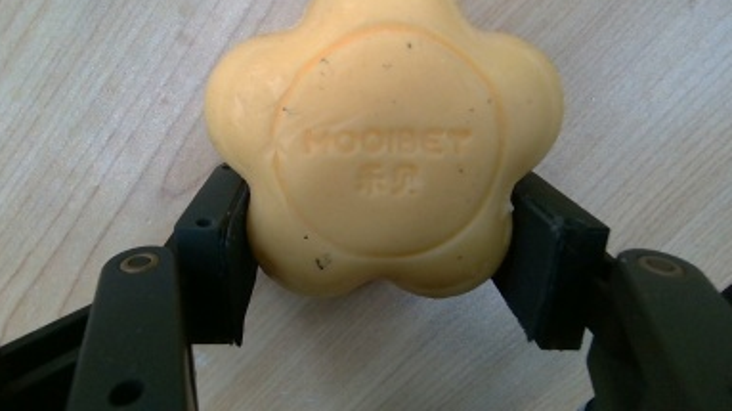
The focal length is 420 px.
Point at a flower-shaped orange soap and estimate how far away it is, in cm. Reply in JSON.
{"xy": [385, 109], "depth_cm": 5.8}
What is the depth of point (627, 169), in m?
0.104
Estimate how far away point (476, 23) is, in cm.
9.6
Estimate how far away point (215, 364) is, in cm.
11.8
